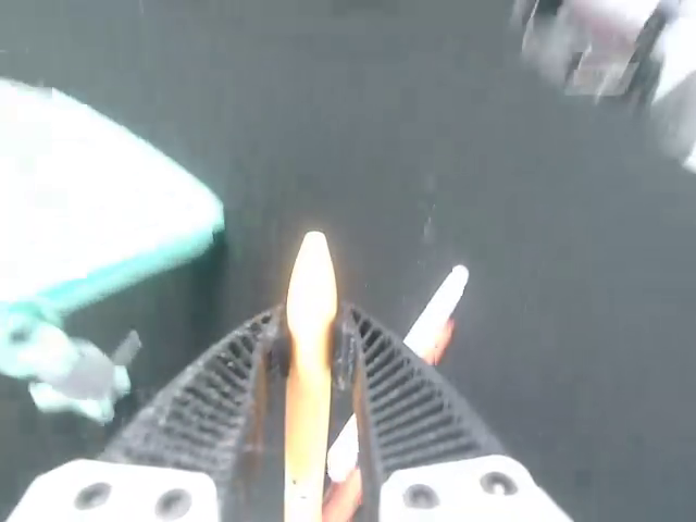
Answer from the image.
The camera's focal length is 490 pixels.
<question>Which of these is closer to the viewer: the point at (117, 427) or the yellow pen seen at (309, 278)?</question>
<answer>The yellow pen seen at (309, 278), by the look of it.</answer>
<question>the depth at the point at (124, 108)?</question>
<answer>I'd say 33.0 cm.</answer>
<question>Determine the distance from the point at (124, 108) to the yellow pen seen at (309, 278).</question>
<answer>I'd say 26.7 cm.</answer>
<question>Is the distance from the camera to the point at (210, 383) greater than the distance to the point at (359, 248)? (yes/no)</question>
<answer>No</answer>
